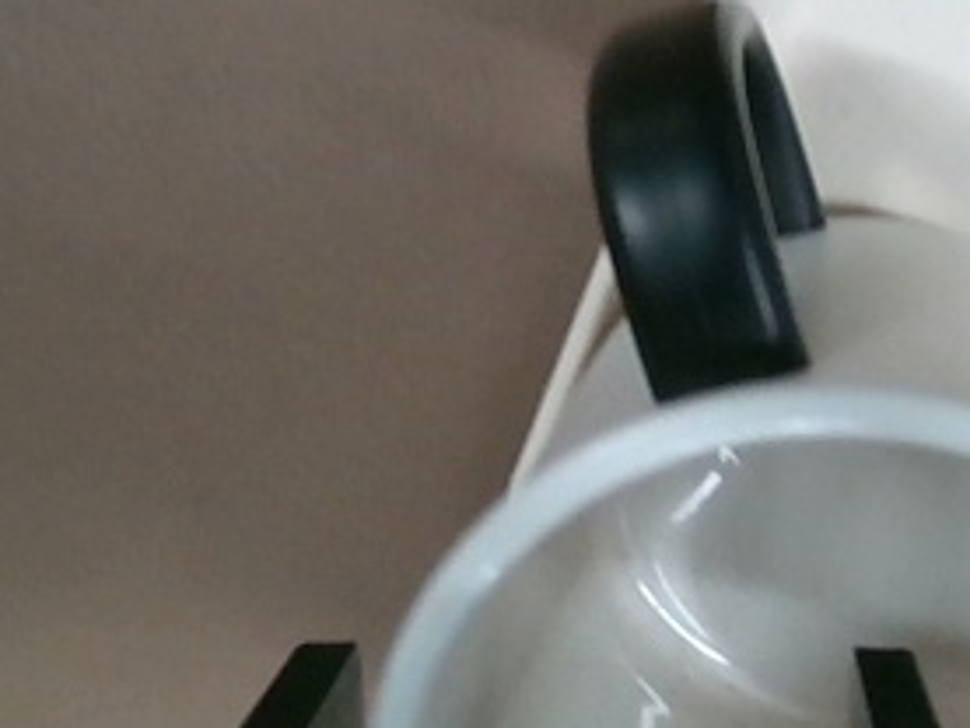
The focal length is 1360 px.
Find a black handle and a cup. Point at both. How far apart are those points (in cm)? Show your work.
Black handle: at (705, 194), depth ~ 12.3 cm
Cup: at (723, 617), depth ~ 21.4 cm
Gap in the image plane ~ 6.3 cm
Depth gap = 21.4 - 12.3 = 9.1 cm
Straight-line distance = sqrt(gap in the image plane**2 + depth gap**2) = sqrt(6.3**2 + 9.1**2) = 11.1 cm
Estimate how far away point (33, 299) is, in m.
0.223
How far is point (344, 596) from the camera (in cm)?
23.1
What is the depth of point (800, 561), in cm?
21.1
